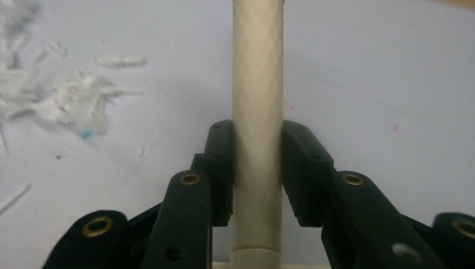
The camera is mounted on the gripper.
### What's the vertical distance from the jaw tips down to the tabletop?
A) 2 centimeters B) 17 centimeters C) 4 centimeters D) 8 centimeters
C

